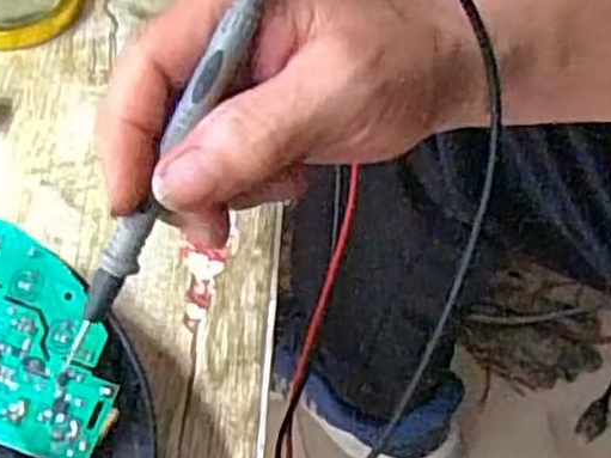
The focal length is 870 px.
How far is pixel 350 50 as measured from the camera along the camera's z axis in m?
0.266

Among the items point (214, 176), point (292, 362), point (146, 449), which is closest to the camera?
point (214, 176)

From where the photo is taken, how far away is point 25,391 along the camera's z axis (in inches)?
11.46

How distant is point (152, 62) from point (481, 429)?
0.660 meters

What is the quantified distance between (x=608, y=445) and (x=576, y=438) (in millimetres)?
29

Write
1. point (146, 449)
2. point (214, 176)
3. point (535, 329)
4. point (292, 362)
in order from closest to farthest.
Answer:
point (214, 176) < point (146, 449) < point (292, 362) < point (535, 329)

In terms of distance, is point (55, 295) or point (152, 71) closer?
point (152, 71)

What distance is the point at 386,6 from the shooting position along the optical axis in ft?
0.935

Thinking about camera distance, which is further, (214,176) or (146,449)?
(146,449)

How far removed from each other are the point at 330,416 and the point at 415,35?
20.66 inches

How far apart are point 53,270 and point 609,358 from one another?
2.319ft

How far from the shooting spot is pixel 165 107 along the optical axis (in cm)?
26.6

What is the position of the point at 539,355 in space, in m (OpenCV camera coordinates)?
(0.233, 0.128, 0.880)

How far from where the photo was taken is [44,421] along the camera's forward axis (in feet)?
0.943

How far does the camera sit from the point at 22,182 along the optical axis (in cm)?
37.7

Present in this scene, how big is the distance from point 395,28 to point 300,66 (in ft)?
0.117

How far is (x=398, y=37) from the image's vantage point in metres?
0.278

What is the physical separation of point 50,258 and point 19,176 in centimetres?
8.5

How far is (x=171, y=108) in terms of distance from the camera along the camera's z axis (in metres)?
0.267

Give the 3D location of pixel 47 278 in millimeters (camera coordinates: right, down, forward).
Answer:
(-93, 18, 307)

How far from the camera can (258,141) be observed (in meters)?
0.256

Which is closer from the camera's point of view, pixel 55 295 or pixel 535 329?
pixel 55 295

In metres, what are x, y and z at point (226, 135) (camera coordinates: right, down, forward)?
(-0.023, -0.027, 0.256)
